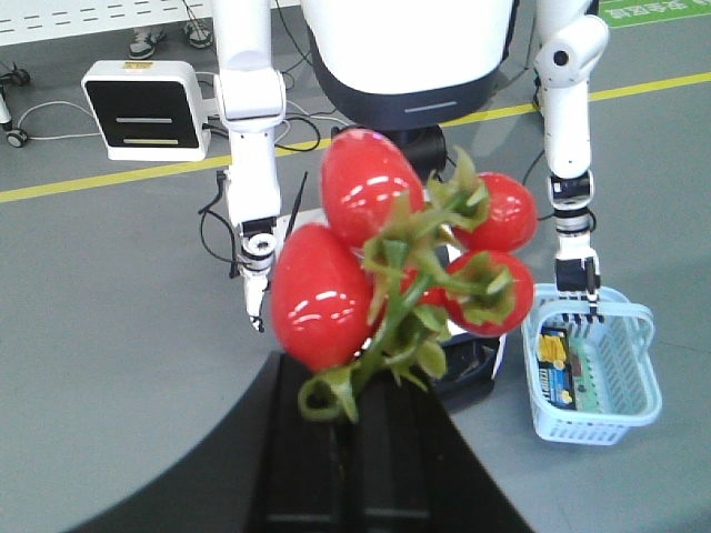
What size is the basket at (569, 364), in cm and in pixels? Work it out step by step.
Real size ≈ 25.9 cm
Endpoints: (527, 369), (647, 357)
Size in pixels = √((647 − 527)² + (369 − 357)²) = 121 px
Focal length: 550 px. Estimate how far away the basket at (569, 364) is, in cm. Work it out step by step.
Distance = focal length × real size ÷ size in pixels = 550 × 25.9 ÷ 121 = 117.7 cm
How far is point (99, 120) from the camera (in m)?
1.96
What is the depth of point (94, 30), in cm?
201.7
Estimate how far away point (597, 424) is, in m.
1.07
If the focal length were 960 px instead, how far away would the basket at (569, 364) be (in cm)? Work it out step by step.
Distance = focal length × real size ÷ size in pixels = 960 × 25.9 ÷ 121 = 205.5 cm
